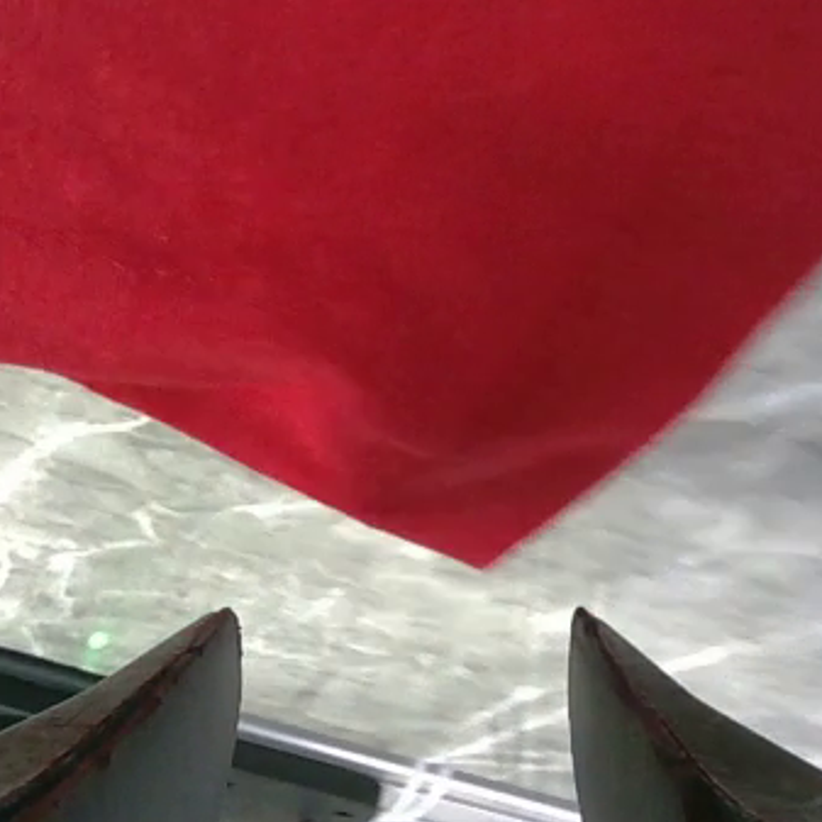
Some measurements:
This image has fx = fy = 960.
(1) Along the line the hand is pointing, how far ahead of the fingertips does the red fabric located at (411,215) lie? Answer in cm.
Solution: 2.7 cm in the pointing direction.
